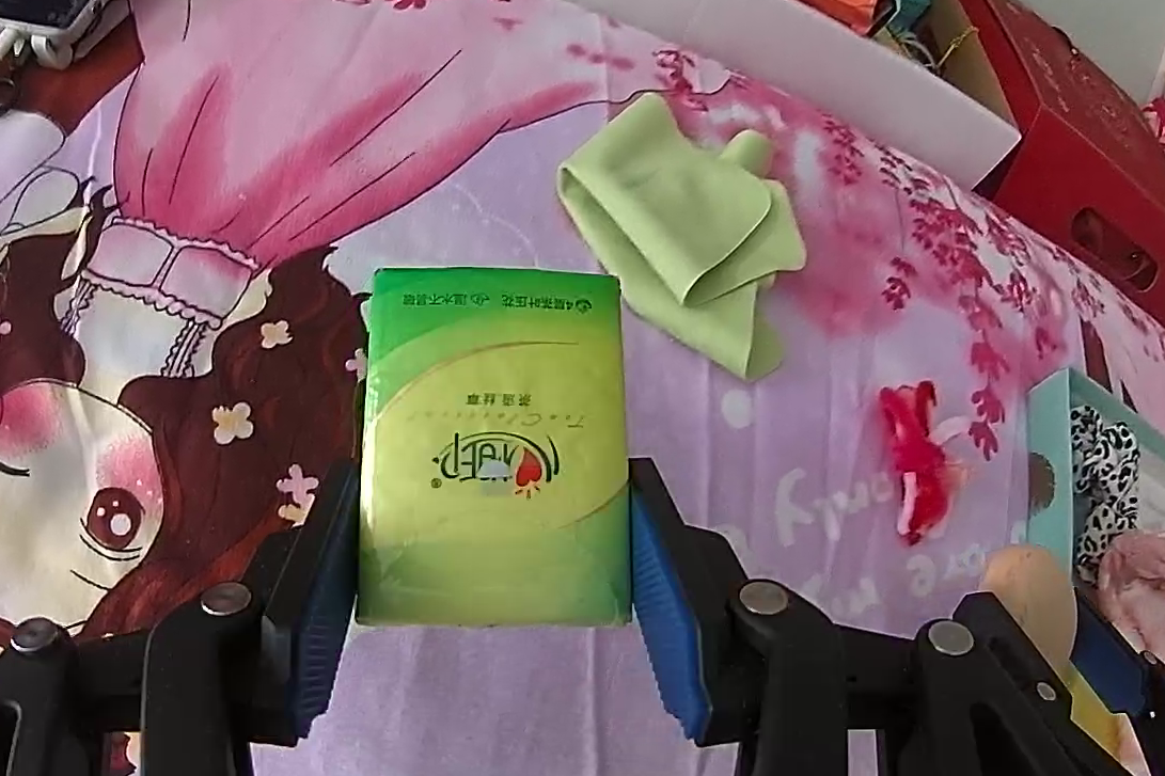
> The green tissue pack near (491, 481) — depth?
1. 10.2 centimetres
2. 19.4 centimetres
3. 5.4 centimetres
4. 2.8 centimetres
1
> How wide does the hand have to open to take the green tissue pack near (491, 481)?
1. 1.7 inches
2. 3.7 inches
1
